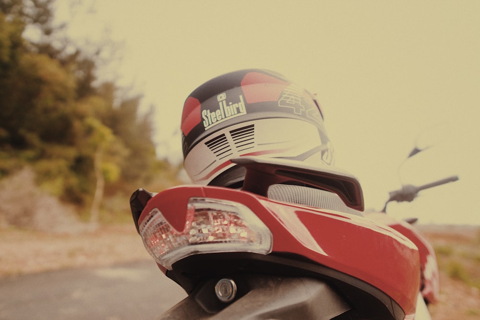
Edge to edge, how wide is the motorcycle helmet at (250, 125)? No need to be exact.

235 mm

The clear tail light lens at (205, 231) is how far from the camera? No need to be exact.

520 mm

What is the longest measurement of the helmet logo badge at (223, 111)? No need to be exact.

91 mm

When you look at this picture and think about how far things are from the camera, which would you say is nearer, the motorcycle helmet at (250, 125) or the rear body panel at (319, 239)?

the rear body panel

